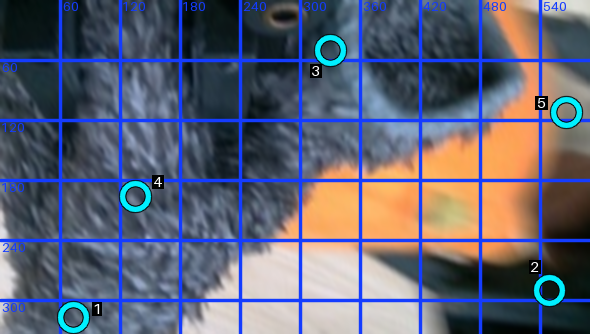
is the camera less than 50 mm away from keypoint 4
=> nope
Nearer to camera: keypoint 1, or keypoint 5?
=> keypoint 1
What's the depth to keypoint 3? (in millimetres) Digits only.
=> 89
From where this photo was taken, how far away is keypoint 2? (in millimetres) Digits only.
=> 192
